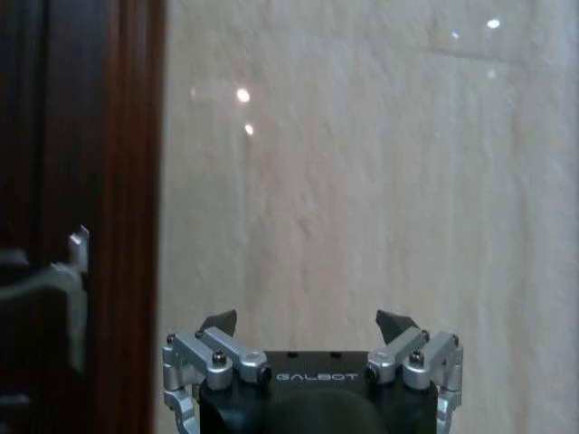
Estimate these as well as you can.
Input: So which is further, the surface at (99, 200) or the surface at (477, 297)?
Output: surface at (477, 297)
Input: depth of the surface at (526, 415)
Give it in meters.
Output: 0.35
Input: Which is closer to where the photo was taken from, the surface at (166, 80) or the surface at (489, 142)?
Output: surface at (166, 80)
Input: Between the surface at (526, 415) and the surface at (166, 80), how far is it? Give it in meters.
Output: 0.50
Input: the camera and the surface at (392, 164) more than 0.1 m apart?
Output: Yes
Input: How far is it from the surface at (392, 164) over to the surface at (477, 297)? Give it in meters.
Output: 0.16
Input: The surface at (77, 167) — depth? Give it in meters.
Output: 0.38
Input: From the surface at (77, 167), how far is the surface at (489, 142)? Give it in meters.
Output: 0.52
